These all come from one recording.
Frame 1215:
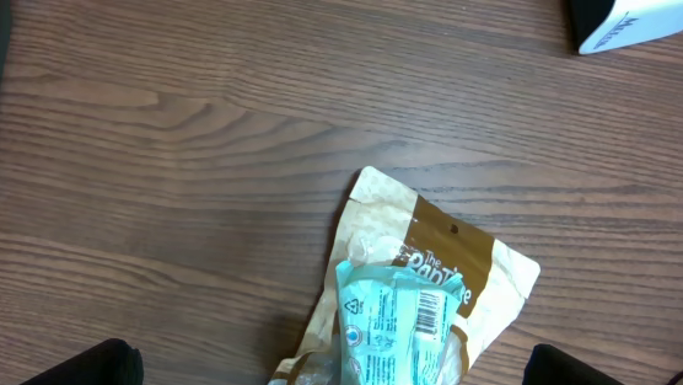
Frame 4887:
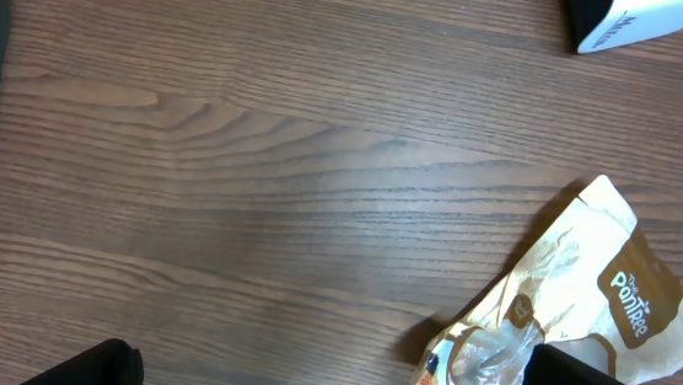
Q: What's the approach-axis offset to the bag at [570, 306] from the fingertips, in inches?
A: 6.4 inches
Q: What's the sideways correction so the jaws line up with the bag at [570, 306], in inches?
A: 7.1 inches right
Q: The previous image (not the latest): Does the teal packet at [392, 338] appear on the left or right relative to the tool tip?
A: right
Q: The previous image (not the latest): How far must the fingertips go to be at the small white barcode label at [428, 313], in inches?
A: 6.3 inches
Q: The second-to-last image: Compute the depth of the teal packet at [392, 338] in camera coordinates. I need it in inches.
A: 9.4 inches
